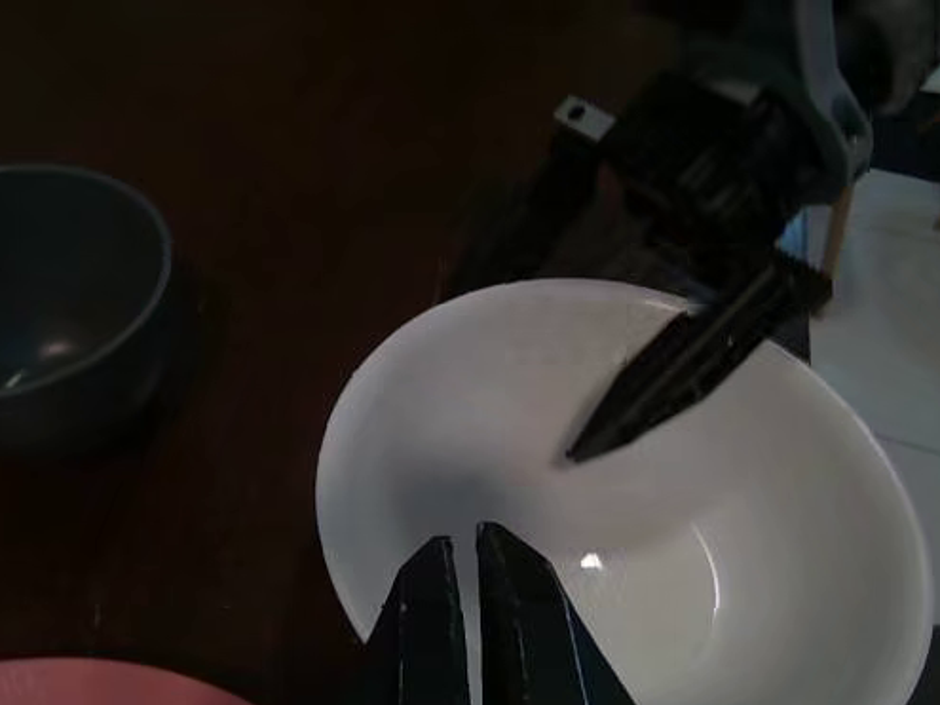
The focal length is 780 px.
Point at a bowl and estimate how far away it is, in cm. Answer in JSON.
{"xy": [739, 559], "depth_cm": 24.0}
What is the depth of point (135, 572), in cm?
25.1
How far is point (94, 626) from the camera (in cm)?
24.1
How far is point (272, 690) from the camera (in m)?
0.231
